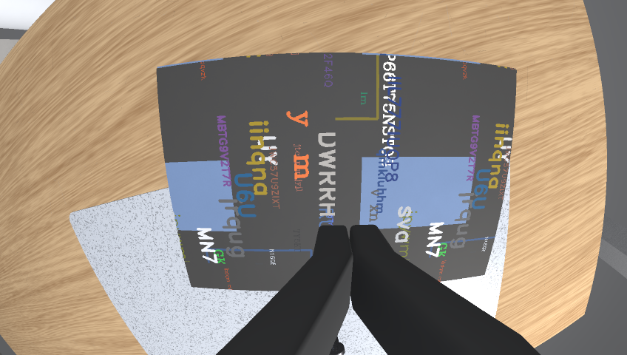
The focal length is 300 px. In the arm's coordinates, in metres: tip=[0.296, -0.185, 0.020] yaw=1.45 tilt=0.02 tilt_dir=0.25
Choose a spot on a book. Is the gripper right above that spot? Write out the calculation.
Book: at (333, 160)
Where the gripper would land: (333, 187)
Error right in the image ≈ 0.000 m
Error up in the image ≈ 0.016 m
Image right, in the arm's axes = (cos(yaw), sin(yaw)) = (cos(1.45), sin(1.45)) = (0.121, 0.993)
Image up, in the arm's axes = (-sin(yaw), cos(yaw)) = (-0.993, 0.121)
Move = error right × image right + error up × image up = 0.000 × (0.121, 0.993) + 0.016 × (-0.993, 0.121) = (-0.016, 0.002) m
New position = tip + move = (0.296, -0.185) + (-0.016, 0.002) = (0.280, -0.183) m
Length of the move = √((-0.016)² + 0.002²) = 0.016 m
Lined up (within 0.02 m)? 0.016 < 0.02, so yes
